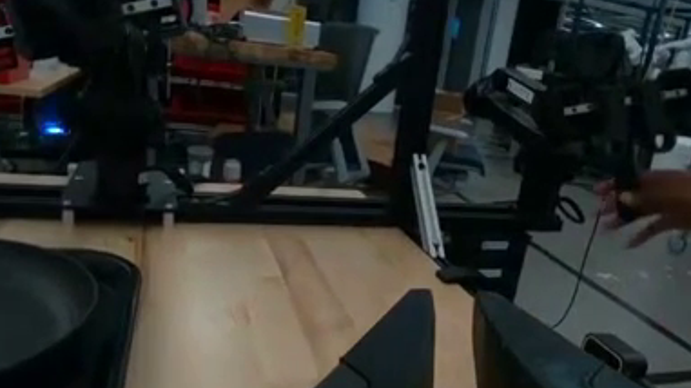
Q1. Give me the depth of the surface at (443, 336). (Unit: mm) Just the number.
A1. 530

Q2. Which is closest to the camera between the surface at (73, 198) and the surface at (385, 15)?
A2. surface at (73, 198)

Q3. the camera and the surface at (684, 376) less than 810 millimetres apart?
A3. nope

Q4. Depth estimate for the surface at (218, 160), please. (Unit: mm) Just the number.
A4. 2495

Q5. Which is nearer in depth, the surface at (153, 216) or the surface at (109, 53)?
A5. surface at (109, 53)

Q6. In the actual world, the surface at (443, 336) is how far from the surface at (153, 216) (mm)? Just the number.
A6. 390

